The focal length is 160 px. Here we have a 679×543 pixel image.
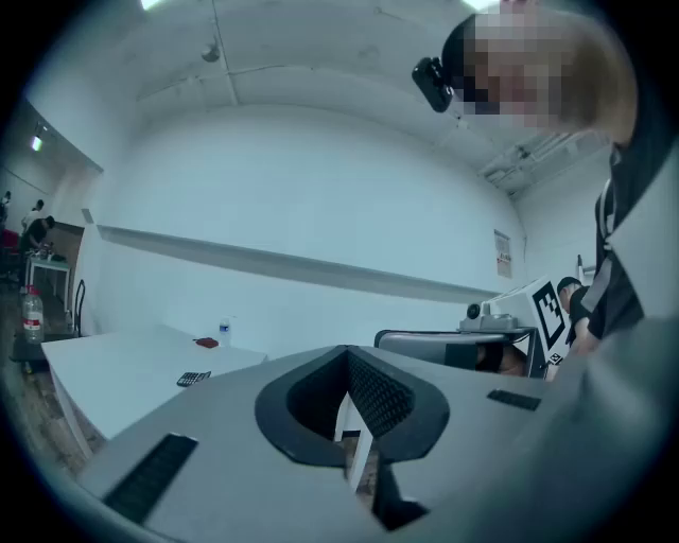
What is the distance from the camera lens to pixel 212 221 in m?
0.82

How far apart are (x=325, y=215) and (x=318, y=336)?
0.77m

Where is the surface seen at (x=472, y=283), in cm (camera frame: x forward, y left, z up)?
(118.1, -116.1, -11.9)

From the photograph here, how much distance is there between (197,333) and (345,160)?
162.0 centimetres

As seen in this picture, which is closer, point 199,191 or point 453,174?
point 199,191

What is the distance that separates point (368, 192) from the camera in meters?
1.04

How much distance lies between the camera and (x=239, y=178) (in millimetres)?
882

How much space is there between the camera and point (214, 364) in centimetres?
64.3

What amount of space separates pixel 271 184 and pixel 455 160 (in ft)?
6.07

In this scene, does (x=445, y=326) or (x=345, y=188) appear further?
(x=445, y=326)

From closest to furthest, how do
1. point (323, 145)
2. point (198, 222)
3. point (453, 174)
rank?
point (198, 222) < point (323, 145) < point (453, 174)

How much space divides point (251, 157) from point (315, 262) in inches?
35.38

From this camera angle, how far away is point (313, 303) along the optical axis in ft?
3.28

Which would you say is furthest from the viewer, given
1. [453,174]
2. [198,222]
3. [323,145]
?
[453,174]

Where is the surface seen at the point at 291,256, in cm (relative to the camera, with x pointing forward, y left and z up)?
(90.9, 29.1, 8.3)

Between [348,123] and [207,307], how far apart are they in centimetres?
180.9

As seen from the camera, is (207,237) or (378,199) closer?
(207,237)

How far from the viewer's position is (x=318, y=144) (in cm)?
101.4

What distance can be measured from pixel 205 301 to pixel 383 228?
1.31m

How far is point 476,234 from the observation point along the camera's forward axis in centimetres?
124.8

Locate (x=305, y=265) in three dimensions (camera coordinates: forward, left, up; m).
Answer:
(1.009, 0.231, 0.030)

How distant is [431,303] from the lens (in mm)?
1143

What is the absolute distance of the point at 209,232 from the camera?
2.638ft
